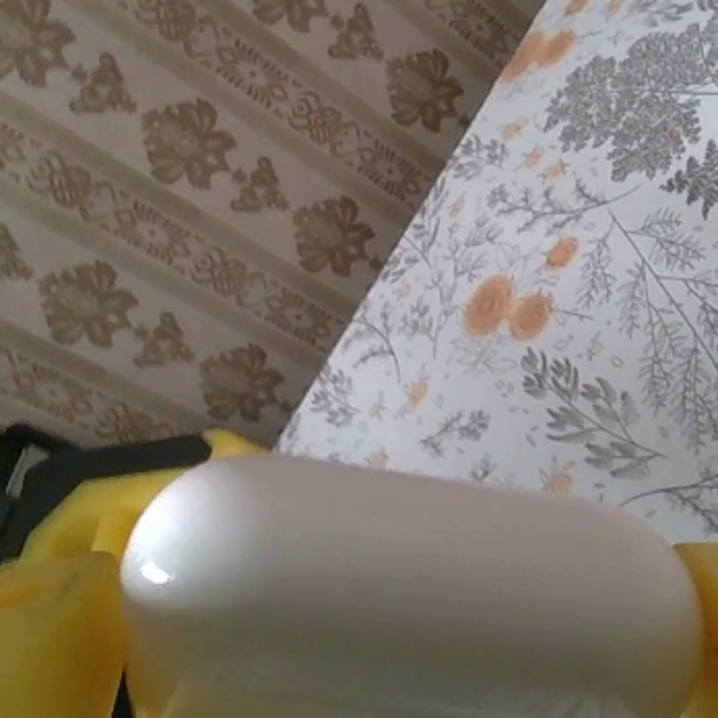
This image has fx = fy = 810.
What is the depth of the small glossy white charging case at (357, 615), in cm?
7.9
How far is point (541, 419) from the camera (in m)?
0.390
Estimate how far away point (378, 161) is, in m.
0.663
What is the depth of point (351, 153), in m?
0.652
